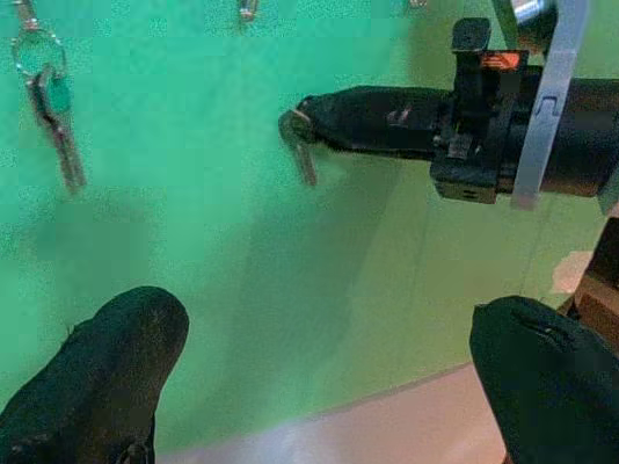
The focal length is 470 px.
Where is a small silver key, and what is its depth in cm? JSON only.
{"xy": [48, 87], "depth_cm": 18.6}
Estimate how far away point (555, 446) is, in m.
0.072
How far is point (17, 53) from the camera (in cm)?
18.9
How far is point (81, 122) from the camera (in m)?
0.212
